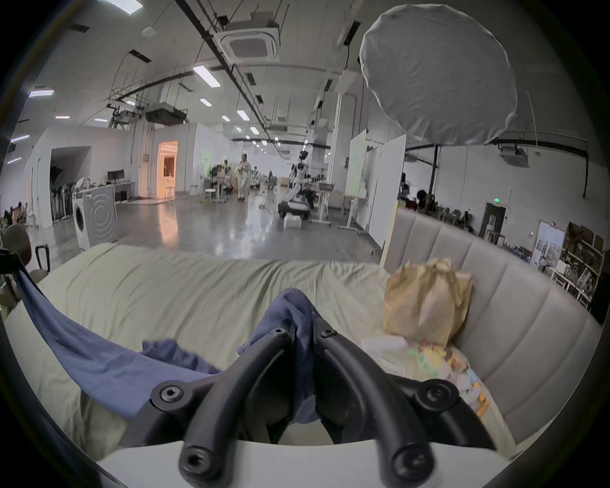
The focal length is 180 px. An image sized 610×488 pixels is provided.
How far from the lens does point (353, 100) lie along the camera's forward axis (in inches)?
176.29

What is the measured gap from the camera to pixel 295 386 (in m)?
0.081

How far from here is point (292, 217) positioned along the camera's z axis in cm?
336.1

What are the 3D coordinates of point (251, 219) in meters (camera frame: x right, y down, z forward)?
(-1.126, -0.526, 3.674)

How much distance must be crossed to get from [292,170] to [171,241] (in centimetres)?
282.4

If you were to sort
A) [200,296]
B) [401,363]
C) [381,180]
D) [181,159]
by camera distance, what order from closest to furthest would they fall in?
[401,363] → [200,296] → [381,180] → [181,159]

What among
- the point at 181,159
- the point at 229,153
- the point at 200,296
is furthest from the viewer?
the point at 229,153

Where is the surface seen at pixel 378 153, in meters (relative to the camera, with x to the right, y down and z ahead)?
(1.382, -1.724, 2.965)

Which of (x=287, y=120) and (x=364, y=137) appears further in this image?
(x=287, y=120)

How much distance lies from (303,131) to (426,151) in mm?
5709

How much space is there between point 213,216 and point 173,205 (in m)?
2.083

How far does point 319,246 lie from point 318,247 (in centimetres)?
4.3

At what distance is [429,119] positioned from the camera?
64.3cm

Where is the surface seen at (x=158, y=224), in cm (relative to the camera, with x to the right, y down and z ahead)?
(-296.0, -40.7, 283.3)

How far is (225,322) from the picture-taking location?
47.4 centimetres

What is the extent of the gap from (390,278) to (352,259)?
179.3 cm

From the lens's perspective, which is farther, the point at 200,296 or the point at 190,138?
the point at 190,138

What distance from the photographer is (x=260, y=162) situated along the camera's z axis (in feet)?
20.320

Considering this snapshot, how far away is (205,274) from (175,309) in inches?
9.45

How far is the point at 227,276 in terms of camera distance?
2.320 feet

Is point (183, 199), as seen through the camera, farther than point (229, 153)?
No

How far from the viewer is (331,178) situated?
17.259 feet

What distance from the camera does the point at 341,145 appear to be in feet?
16.361
